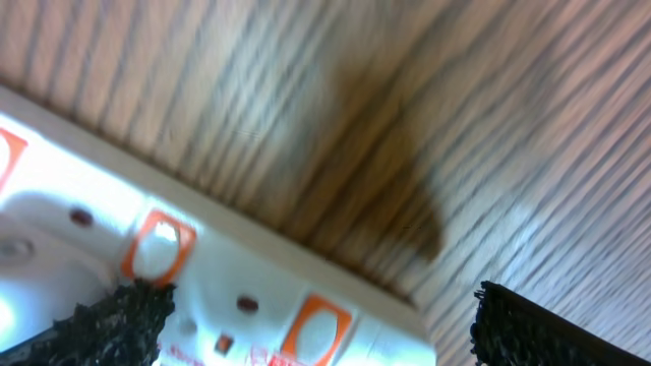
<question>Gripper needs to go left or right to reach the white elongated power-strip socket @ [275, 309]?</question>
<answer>Left.</answer>
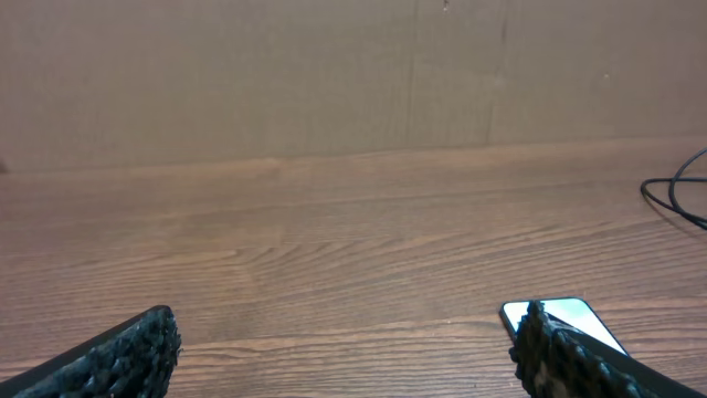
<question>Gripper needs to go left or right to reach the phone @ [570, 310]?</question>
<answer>Right.</answer>
